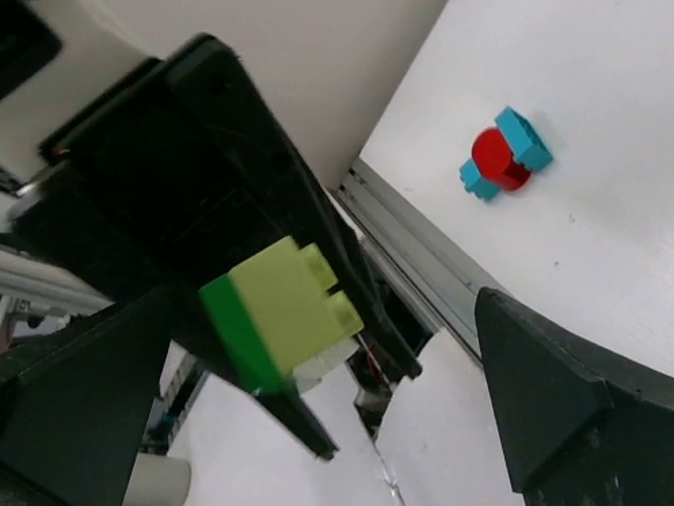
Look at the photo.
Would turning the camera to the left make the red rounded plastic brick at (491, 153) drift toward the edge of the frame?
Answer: yes
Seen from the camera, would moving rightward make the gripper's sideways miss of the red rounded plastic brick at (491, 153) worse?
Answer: no
